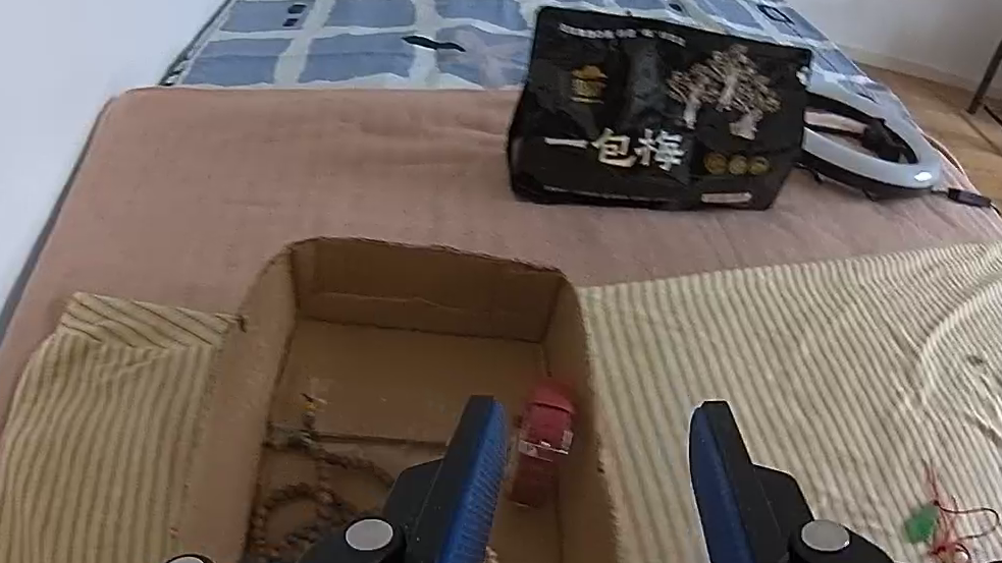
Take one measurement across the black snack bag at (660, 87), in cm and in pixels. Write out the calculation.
Physical size ≈ 14.8 cm
Endpoints: (647, 206), (668, 22)
Size in pixels = sqrt((668 - 647)^2 + (206 - 22)^2) = 185 px
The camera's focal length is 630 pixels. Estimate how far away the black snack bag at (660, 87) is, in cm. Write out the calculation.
Depth = focal length * physical size / size in pixels = 630 * 14.8 / 185 = 50.4 cm
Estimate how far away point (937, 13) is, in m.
1.875
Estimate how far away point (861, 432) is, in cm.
37.8
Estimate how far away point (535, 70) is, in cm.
43.6
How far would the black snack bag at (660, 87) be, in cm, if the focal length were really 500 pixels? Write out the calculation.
Depth = focal length * physical size / size in pixels = 500 * 14.8 / 185 = 40.0 cm
